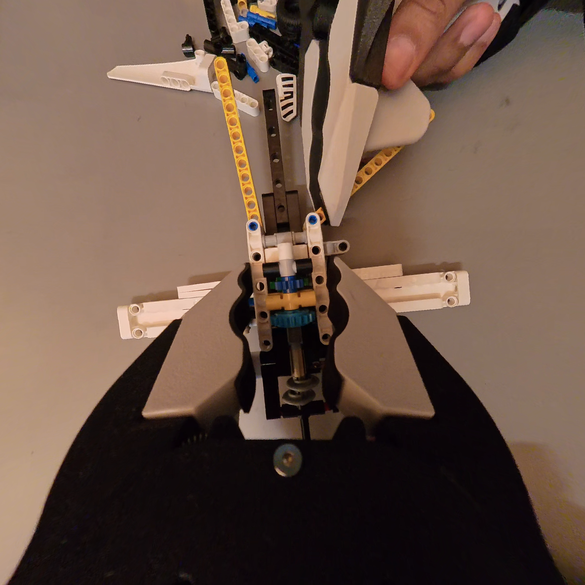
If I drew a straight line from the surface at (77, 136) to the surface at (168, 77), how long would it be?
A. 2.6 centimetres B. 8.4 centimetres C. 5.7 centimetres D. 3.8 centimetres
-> B
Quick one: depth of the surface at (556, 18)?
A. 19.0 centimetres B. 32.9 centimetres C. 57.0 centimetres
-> A
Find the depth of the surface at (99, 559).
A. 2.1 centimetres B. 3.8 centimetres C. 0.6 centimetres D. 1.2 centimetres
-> B
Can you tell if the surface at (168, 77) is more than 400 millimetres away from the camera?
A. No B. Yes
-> A
